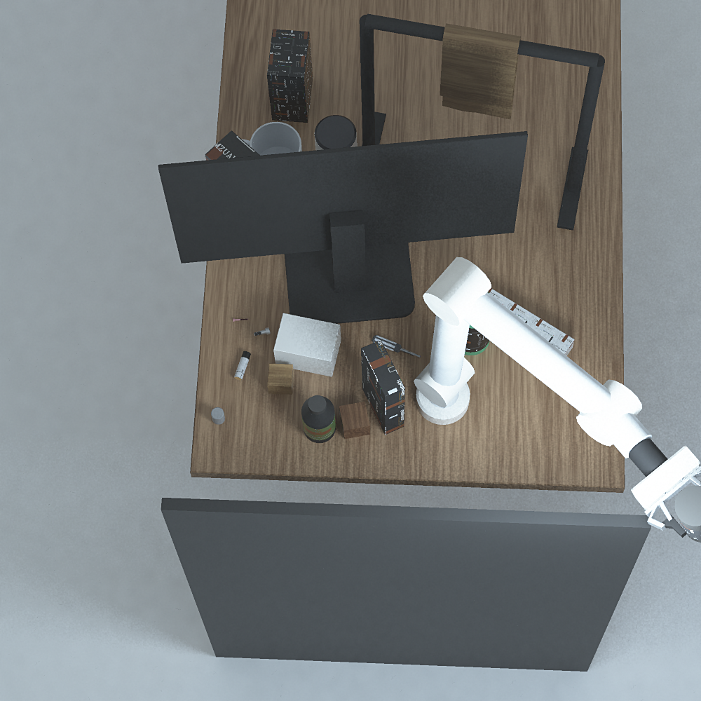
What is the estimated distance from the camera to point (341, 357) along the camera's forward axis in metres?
3.354

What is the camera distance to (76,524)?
13.311ft

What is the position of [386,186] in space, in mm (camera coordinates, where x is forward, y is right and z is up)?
(3077, 57, 262)

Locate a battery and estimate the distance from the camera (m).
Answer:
[242,365], 3.337 m

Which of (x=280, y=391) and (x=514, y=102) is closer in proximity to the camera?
(x=280, y=391)

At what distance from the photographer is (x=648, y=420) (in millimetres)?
4119

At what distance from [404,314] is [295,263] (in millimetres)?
215

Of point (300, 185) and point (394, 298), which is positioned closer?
point (300, 185)

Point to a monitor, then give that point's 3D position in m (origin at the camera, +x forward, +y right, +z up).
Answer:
[346, 214], at (3.145, -0.006, 0.221)

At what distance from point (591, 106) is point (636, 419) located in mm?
543

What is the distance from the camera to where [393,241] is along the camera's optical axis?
128.88 inches

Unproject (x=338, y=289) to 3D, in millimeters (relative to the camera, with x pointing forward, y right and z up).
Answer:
(3375, -20, 106)

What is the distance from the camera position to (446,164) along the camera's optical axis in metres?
3.025

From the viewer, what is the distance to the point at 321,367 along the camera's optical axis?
3.310 meters

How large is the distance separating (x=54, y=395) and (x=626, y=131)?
141.0cm

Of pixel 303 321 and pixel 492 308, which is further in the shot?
pixel 303 321

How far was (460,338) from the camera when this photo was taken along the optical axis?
298.2 centimetres

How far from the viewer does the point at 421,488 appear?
407.2 cm

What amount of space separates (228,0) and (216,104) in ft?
2.646
